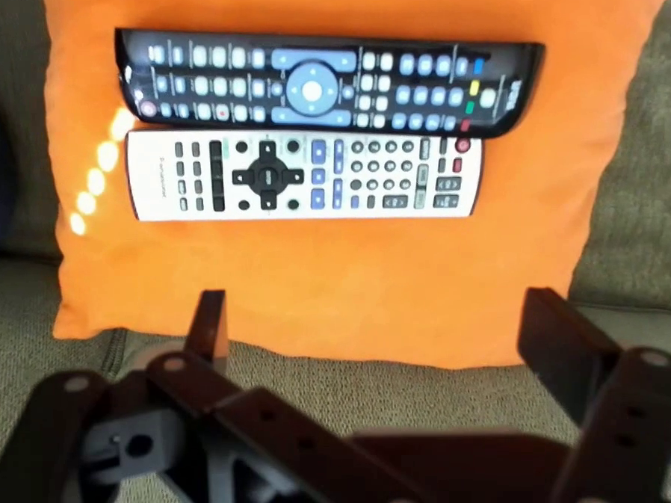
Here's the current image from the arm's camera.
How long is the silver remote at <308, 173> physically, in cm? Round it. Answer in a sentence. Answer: The physical length of the silver remote at <308, 173> comes to roughly 20 centimetres.
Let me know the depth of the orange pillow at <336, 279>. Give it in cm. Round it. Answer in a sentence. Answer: Measured from the camera, the orange pillow at <336, 279> is 35 centimetres away.
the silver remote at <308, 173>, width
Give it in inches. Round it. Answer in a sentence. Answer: The real width of the silver remote at <308, 173> is roughly 2 inches.
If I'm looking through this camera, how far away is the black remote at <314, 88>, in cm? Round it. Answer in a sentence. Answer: The depth of the black remote at <314, 88> is 28 centimetres.
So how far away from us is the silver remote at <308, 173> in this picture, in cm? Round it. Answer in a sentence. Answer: Measured from the camera, the silver remote at <308, 173> is 31 centimetres away.
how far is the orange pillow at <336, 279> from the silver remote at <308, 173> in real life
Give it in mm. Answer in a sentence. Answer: A string stretched from the silver remote at <308, 173> to the orange pillow at <336, 279> would measure 76 millimetres.
